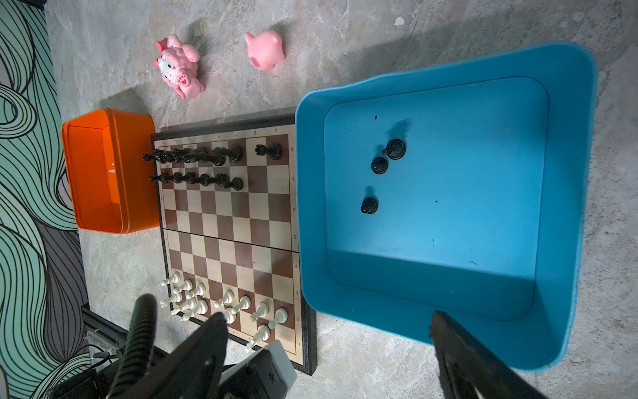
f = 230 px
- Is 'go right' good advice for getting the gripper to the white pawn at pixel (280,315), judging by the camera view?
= no
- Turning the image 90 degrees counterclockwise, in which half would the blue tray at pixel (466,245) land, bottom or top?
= top
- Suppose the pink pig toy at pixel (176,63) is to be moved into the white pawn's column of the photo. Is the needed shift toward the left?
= no
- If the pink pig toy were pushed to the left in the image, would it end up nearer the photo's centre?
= no
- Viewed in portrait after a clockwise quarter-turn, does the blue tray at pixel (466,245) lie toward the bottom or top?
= bottom
